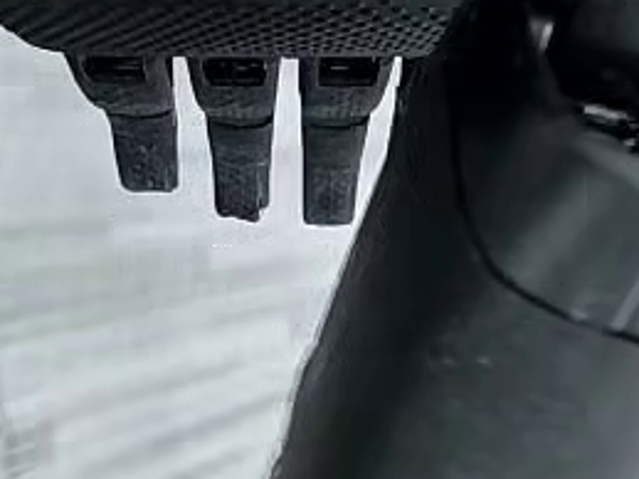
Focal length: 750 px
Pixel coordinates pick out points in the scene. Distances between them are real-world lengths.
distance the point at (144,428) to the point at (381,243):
75 cm
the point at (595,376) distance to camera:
5 cm
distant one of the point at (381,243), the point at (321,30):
The point at (321,30)
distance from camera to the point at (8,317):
67 cm
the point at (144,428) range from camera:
76 cm
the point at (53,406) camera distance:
69 cm
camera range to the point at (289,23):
9 cm
